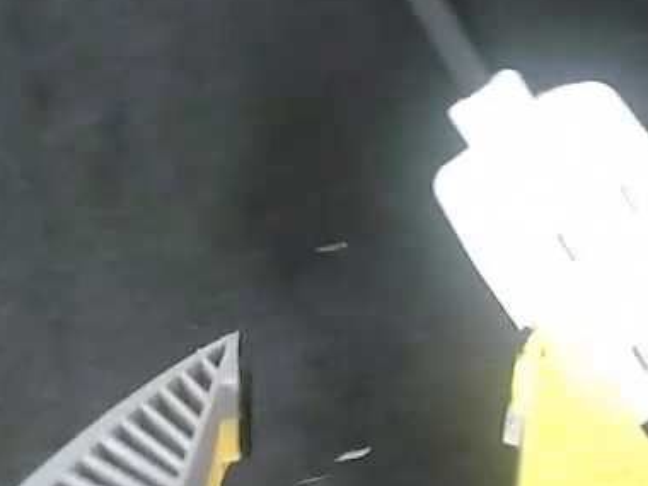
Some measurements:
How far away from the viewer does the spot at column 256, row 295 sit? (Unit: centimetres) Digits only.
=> 14.6
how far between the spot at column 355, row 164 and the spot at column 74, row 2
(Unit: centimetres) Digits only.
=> 5.7
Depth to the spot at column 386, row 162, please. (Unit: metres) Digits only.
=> 0.140
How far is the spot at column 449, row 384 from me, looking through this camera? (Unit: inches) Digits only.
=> 5.8
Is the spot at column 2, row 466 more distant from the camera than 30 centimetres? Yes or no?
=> No.
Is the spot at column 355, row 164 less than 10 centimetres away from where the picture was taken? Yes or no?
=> No.
